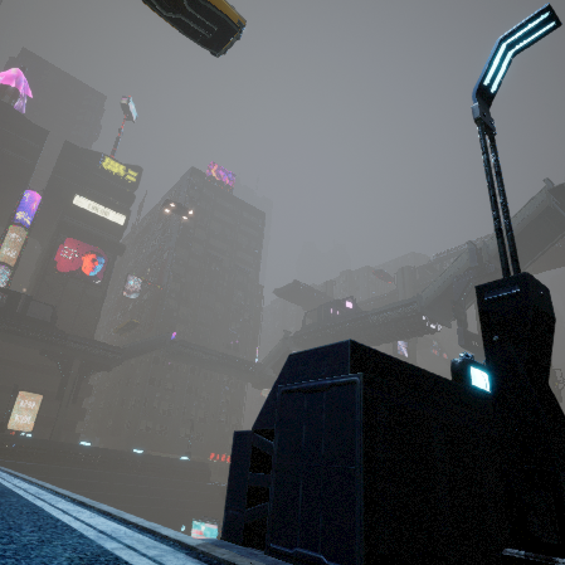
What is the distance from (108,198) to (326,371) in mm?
64586

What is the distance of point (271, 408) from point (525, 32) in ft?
20.7

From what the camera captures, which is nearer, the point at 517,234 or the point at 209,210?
the point at 517,234

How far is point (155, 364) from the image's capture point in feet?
182

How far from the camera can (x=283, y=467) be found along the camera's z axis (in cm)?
405

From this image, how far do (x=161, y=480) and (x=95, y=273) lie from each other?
91.8ft

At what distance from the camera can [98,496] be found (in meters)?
37.3

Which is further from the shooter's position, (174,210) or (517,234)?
(174,210)

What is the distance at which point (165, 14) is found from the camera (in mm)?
12098

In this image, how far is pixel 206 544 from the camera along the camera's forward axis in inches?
150

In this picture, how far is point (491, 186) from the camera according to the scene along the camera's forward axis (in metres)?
5.51

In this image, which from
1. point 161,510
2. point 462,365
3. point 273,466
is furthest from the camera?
point 161,510

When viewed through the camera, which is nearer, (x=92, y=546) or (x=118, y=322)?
(x=92, y=546)

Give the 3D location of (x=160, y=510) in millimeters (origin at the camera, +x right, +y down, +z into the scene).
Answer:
(-13020, 24169, 40845)

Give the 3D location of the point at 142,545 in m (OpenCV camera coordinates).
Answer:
(-1.26, 2.36, 3.44)

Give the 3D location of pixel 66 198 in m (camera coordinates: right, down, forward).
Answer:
(-30.85, -11.88, 54.90)

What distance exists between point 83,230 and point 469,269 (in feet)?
158

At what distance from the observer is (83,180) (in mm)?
57472

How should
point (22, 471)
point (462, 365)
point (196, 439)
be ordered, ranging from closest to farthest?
point (462, 365)
point (22, 471)
point (196, 439)

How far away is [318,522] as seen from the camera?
350cm

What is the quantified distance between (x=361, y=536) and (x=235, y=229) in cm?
7394

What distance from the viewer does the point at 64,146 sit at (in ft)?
187

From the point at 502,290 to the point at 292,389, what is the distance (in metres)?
2.62
